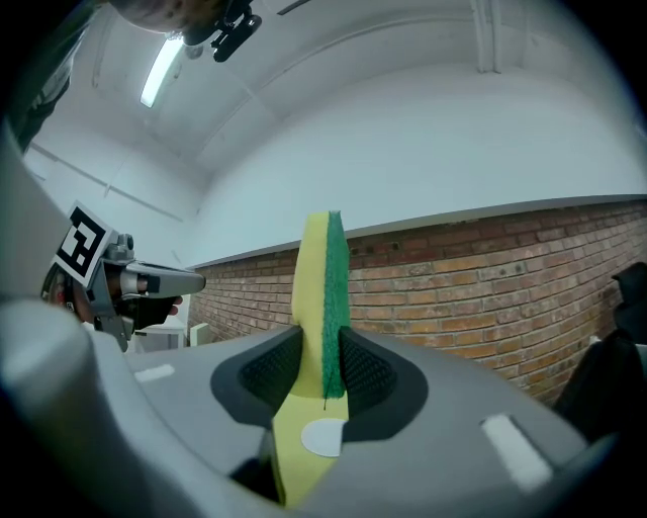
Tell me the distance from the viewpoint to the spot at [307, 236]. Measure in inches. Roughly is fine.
5 in
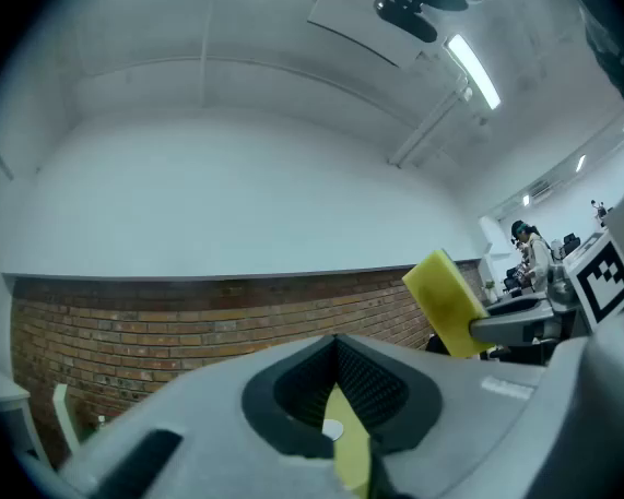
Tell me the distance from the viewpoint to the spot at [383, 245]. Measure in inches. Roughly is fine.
45 in
